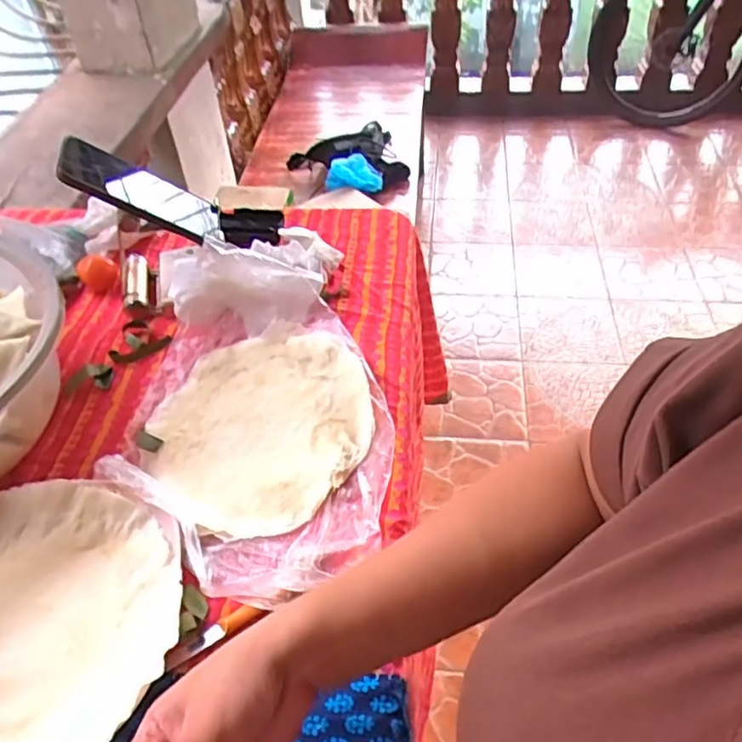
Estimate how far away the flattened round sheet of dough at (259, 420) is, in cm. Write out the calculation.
Edge pixels: (143, 427), (375, 427)
Real size ≈ 21.0 cm
Apparent size = 375 - 143 = 232 px
Focal length ≈ 620 px
Depth = focal length · real size / apparent size = 620 · 21.0 / 232 = 56.1 cm
